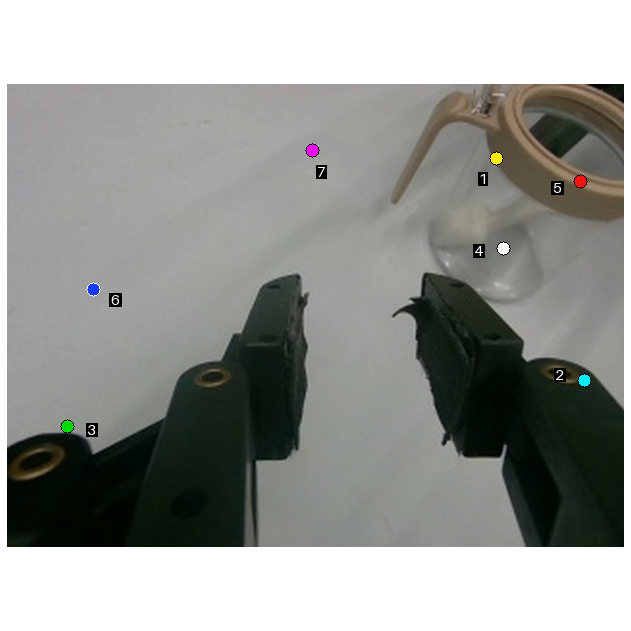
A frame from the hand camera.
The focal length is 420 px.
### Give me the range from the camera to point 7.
11.3 in

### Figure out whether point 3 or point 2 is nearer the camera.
point 2

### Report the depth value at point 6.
8.5 in

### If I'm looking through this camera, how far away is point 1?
7.7 in

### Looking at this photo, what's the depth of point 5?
6.7 in

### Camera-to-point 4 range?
9.5 in

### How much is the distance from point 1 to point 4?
2.5 in

